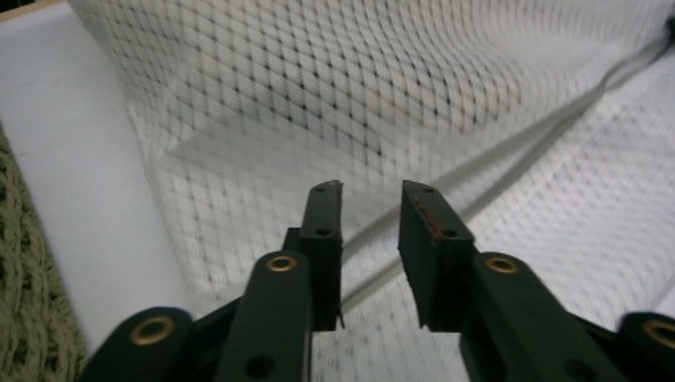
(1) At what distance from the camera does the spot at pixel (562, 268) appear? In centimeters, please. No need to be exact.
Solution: Looks like 14 cm.
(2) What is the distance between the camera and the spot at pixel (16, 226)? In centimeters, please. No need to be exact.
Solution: The camera is 14 cm from the spot at pixel (16, 226).
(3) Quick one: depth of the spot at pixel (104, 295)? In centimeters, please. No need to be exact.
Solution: About 14 cm.
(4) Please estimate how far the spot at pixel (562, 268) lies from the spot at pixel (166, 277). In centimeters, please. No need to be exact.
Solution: Around 17 cm.
